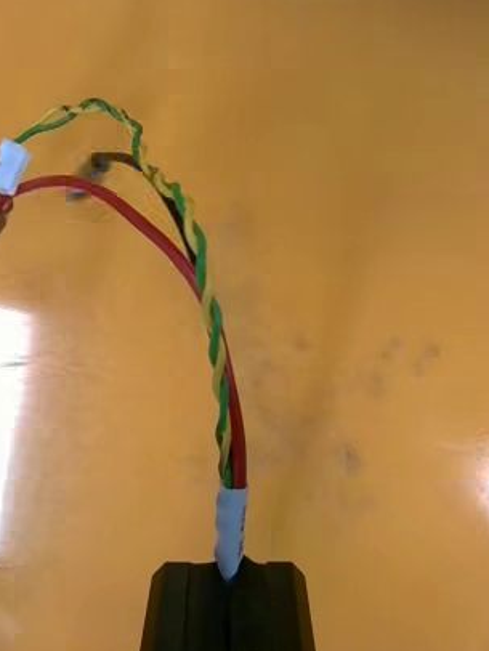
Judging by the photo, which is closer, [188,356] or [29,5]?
[29,5]

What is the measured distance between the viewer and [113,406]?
0.176 m

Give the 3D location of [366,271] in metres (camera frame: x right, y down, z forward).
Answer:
(0.032, -0.014, 0.167)

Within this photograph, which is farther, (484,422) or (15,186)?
(484,422)

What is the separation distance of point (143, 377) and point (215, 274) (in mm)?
35

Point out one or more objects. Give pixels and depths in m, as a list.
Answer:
- small white connector [10,167]: 0.150 m

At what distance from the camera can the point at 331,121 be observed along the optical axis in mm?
153

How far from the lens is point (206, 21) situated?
0.468 feet

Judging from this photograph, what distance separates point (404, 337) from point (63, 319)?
3.62 inches

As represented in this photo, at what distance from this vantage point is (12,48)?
0.466 ft

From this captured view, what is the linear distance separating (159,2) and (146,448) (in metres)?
0.117

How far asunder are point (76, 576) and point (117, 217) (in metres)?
0.111

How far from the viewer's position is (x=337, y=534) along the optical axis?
0.644ft

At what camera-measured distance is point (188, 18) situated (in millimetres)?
142

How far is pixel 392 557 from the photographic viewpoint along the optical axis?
0.200 meters

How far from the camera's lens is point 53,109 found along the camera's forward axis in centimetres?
14.7

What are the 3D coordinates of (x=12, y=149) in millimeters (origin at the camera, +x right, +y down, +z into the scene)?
(-56, -42, 149)
